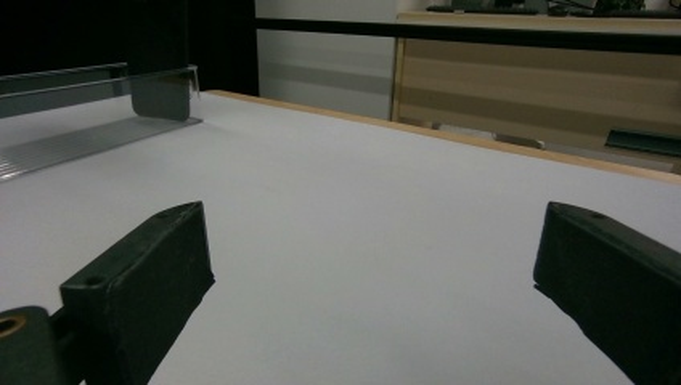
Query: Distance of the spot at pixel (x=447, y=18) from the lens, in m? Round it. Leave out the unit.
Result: 1.30
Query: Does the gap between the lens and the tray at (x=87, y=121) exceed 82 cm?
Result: nope
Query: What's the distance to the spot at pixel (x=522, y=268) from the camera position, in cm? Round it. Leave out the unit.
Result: 22
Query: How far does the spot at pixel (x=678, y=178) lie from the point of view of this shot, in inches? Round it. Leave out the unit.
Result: 15
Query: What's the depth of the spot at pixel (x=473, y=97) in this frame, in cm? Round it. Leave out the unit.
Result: 137
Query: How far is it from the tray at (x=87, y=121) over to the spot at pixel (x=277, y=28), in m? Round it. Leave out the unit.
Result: 1.14
